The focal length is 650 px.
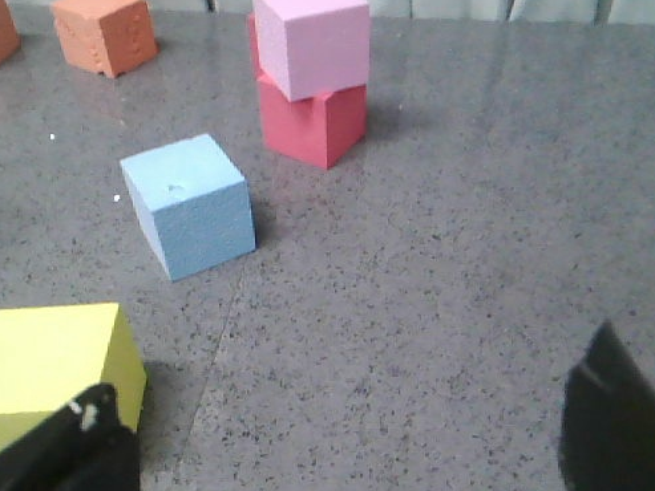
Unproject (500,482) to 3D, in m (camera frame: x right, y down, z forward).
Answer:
(0.082, 0.113, 0.312)

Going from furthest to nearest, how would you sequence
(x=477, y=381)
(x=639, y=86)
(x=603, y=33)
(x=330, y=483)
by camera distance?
(x=603, y=33) > (x=639, y=86) > (x=477, y=381) > (x=330, y=483)

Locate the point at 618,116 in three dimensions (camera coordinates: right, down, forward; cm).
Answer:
(24.3, -10.8, 54.9)

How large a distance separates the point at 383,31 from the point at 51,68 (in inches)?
12.98

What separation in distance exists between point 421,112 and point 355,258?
0.190m

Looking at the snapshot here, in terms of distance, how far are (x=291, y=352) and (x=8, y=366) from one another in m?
0.145

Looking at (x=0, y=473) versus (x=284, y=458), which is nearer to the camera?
(x=0, y=473)

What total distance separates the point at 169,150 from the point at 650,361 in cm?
31.1

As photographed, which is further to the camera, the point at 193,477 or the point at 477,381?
the point at 477,381

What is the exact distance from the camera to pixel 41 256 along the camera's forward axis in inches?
17.06

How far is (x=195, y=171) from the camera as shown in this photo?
0.403 m

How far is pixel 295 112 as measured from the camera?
48.1cm

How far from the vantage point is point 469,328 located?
0.381 metres

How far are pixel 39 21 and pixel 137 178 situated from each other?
41.7 centimetres

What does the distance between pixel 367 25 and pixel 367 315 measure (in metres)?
0.200

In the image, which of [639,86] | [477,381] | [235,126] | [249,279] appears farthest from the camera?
[639,86]

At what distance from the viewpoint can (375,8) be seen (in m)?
0.703

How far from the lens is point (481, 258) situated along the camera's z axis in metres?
0.425

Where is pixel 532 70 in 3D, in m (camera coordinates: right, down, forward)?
(0.189, -0.162, 0.608)

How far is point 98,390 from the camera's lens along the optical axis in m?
0.109

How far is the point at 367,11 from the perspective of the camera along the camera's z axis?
0.440 meters

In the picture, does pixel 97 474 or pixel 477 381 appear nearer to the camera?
pixel 97 474

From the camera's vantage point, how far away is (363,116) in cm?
52.0
